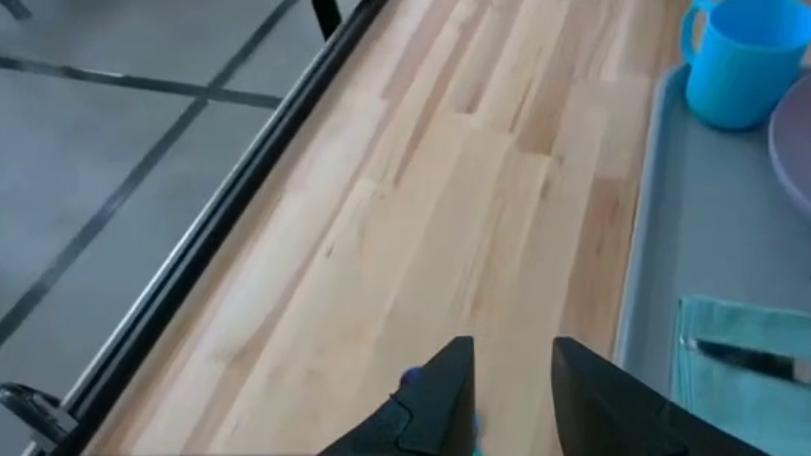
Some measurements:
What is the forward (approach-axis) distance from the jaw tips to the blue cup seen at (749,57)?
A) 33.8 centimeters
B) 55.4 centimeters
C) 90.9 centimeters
A)

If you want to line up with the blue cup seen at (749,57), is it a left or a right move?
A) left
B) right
B)

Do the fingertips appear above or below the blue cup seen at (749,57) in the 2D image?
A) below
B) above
A)

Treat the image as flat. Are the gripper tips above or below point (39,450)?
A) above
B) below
A)

